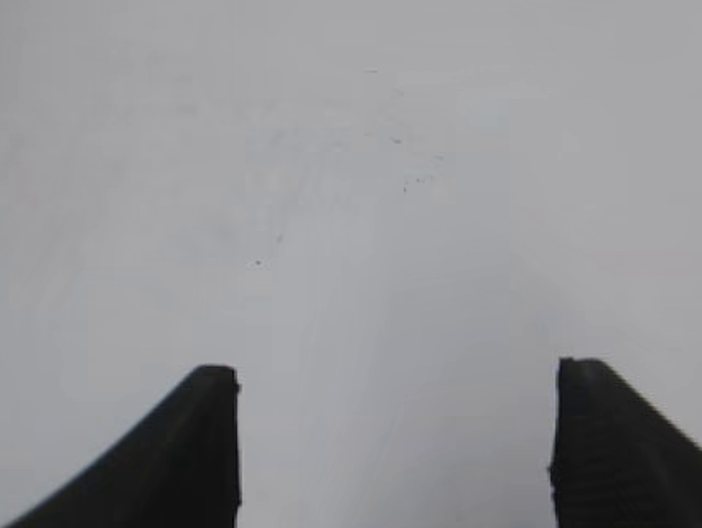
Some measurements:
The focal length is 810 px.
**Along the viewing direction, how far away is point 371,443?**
366 millimeters

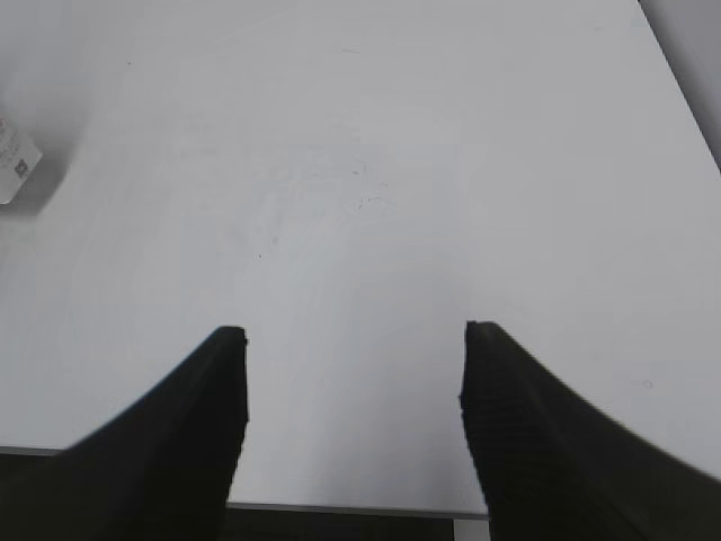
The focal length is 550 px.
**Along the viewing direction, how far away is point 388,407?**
354 millimeters

